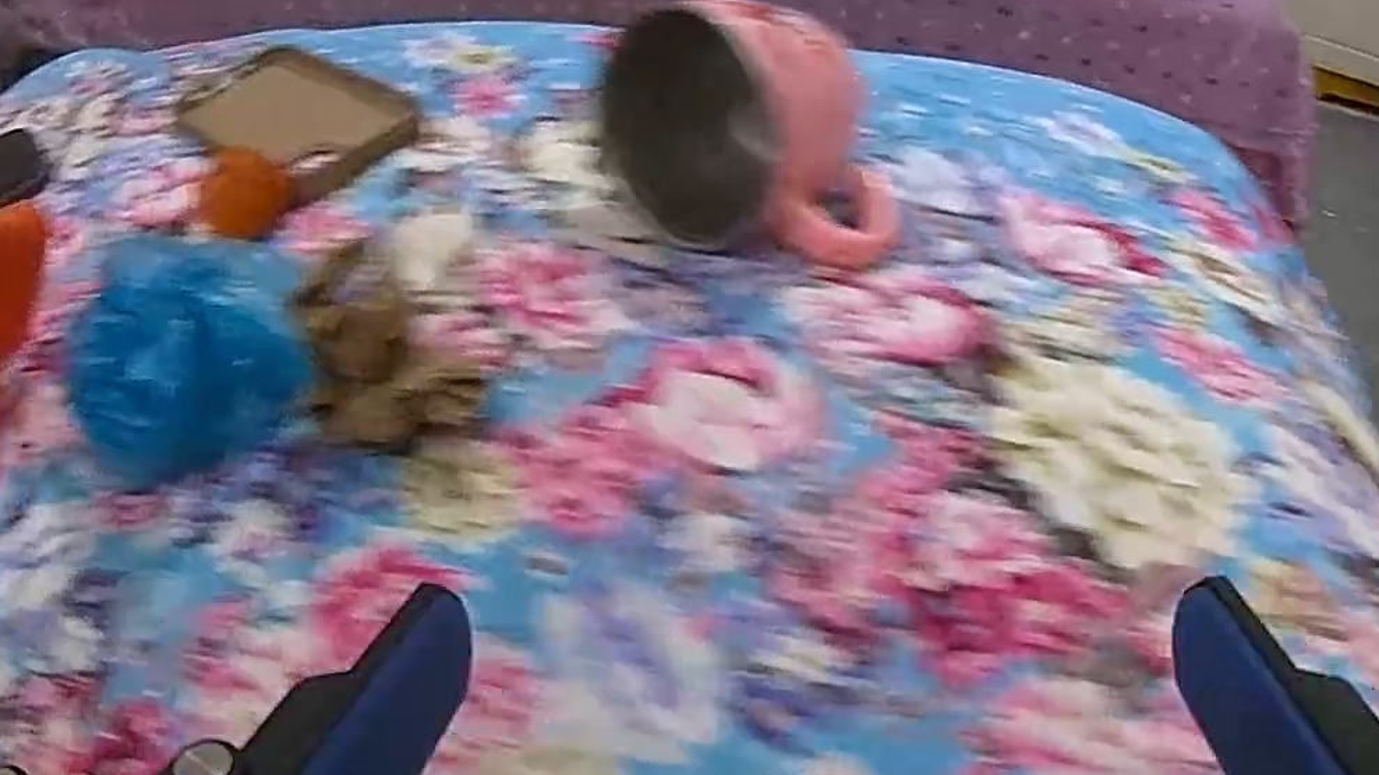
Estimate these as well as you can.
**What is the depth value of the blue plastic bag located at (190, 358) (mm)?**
About 151 millimeters.

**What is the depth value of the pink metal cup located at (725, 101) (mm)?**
About 269 millimeters.

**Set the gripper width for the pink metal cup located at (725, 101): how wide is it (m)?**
I'd estimate 0.085 meters.

